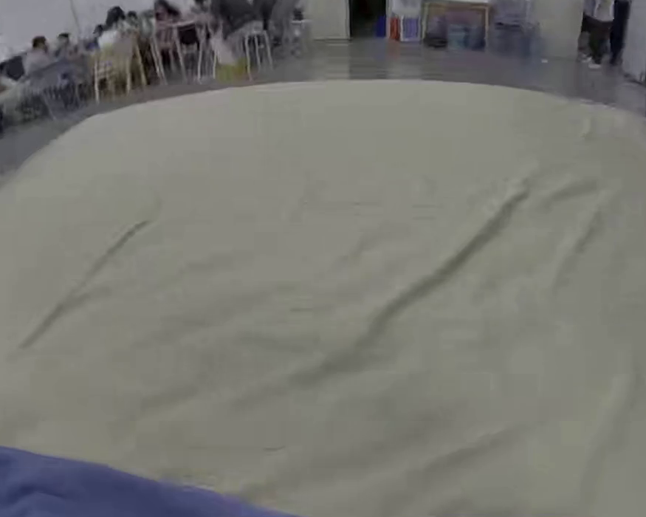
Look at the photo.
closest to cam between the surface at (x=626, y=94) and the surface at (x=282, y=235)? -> The surface at (x=282, y=235).
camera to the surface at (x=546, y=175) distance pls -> 0.62 meters.
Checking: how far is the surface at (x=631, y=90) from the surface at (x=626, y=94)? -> 0.53 meters.
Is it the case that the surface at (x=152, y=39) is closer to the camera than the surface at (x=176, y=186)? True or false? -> False.
